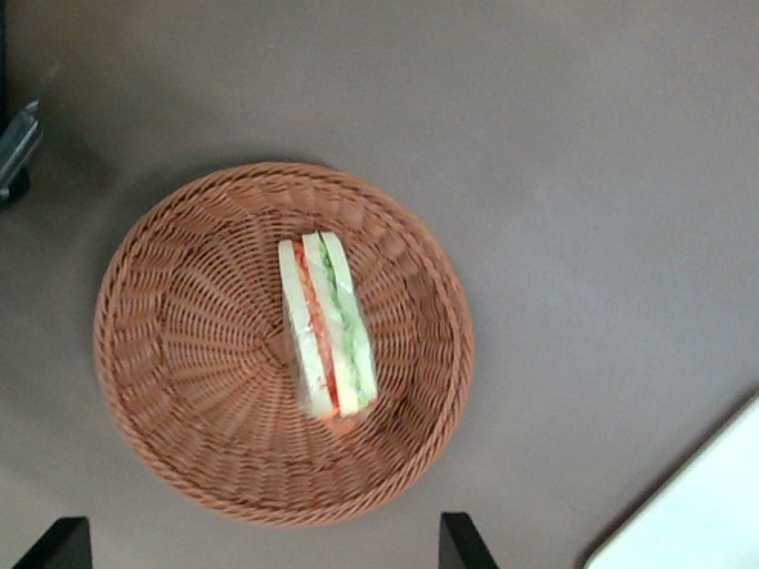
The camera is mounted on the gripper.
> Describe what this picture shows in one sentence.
A wrapped sandwich with red and green fillings lies in a round reddish-brown wicker basket on a grey surface, with dark gripper tips at the bottom edge and a white object in the lower right corner.
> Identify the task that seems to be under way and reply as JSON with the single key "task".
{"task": "placing a sandwich in a basket or picking it up from there"}
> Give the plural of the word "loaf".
Loaves
> How far ahead, along the approach direction, is the basket at pixel (175, 393) from the gripper fingers, in centimetres?
34.7 cm
> What is the distance that the fingertips are from the sandwich at pixel (327, 325), in centimetres?
25.5 cm
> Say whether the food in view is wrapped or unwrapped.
Wrapped in clear plastic
